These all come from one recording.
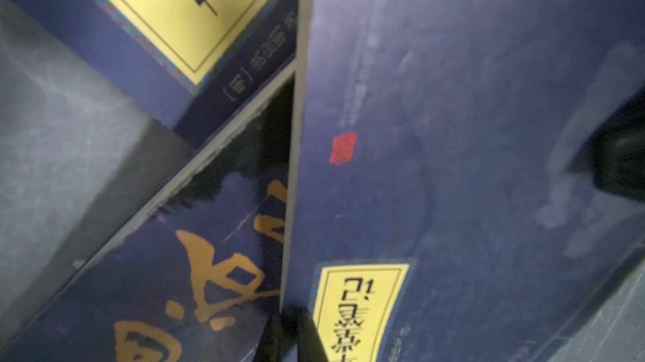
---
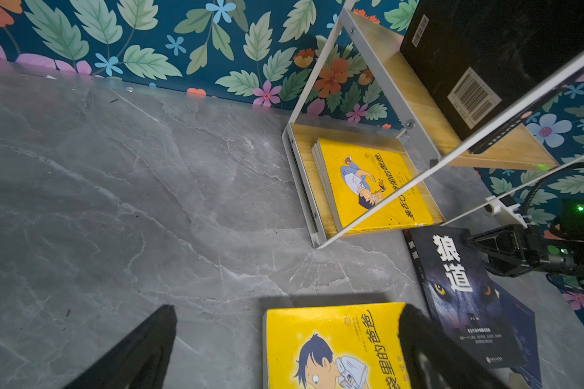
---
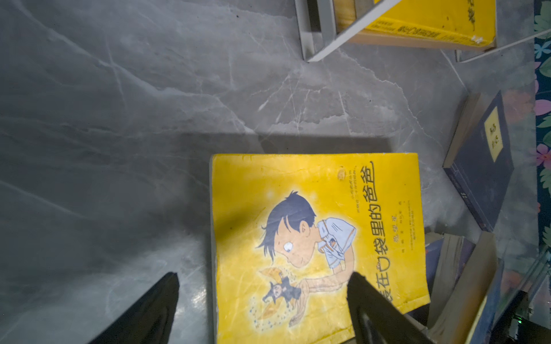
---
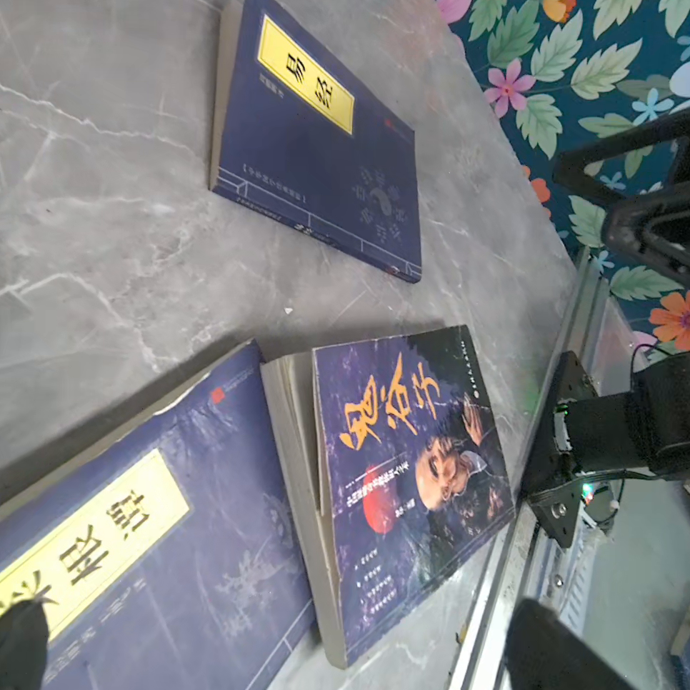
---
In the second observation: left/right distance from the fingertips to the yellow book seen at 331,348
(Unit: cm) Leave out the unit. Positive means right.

5.1

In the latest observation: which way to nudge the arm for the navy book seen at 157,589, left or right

left

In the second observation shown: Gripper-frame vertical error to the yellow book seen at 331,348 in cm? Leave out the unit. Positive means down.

18.0

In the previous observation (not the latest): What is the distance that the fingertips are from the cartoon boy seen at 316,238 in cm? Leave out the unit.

7.2

